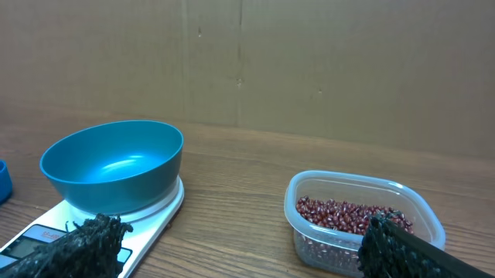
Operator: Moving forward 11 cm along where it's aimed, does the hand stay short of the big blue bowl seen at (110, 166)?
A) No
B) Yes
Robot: B
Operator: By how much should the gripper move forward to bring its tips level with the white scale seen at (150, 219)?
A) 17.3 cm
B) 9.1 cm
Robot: A
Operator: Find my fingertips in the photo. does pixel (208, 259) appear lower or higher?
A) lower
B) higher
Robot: A
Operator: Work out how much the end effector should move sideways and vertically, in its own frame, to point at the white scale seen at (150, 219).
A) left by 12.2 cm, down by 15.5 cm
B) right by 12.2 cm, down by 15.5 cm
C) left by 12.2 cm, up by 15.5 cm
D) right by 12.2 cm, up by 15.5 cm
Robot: A
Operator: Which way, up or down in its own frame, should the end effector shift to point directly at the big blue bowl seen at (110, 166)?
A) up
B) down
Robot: B
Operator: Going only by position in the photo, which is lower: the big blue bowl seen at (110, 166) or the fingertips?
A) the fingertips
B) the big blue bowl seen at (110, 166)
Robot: A
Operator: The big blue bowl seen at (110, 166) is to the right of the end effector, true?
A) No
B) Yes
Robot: A
